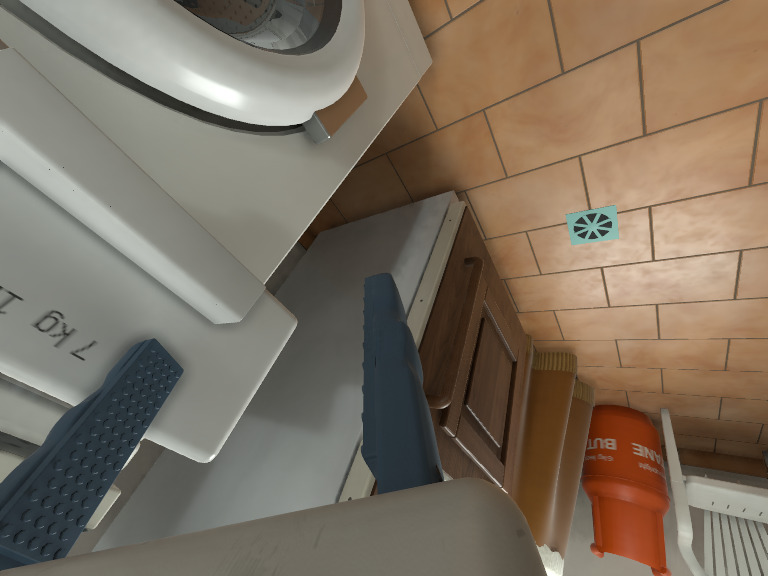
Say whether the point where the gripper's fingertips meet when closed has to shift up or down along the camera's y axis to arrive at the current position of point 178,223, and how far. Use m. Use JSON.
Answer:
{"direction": "up", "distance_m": 0.033}

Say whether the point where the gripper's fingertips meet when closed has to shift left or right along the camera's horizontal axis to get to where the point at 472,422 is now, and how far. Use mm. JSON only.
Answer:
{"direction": "right", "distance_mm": 200}

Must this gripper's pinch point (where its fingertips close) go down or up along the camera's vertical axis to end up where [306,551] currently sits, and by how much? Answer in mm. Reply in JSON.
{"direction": "down", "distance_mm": 33}

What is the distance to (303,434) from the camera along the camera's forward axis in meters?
0.566

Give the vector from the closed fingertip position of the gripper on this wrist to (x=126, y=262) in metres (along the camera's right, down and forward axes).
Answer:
(-0.111, -0.016, 0.010)

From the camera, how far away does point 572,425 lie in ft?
4.224

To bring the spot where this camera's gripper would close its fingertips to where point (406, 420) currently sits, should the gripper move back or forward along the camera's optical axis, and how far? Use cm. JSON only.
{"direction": "back", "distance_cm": 6.6}

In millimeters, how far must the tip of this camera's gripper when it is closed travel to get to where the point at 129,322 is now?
110

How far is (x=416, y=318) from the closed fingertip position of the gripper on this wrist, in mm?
490

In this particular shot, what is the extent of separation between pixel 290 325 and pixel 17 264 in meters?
0.124

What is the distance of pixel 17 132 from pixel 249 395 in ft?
0.475

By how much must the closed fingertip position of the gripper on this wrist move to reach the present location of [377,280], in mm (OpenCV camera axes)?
(3, -7, -11)

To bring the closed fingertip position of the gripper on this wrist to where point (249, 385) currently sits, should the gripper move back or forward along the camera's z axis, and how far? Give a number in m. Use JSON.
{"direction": "forward", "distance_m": 0.050}

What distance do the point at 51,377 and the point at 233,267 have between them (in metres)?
0.078

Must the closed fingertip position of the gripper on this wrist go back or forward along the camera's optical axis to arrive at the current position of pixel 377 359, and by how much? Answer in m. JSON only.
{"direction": "back", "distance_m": 0.047}

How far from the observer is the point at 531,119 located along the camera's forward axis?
734 mm

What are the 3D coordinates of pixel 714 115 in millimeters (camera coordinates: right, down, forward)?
(636, -332, 623)

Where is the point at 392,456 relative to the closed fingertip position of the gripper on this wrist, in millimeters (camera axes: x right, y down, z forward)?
(7, 29, -72)

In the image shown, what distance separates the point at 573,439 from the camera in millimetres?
1260

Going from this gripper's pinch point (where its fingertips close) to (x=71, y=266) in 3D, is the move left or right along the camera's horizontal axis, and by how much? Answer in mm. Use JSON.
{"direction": "left", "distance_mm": 122}
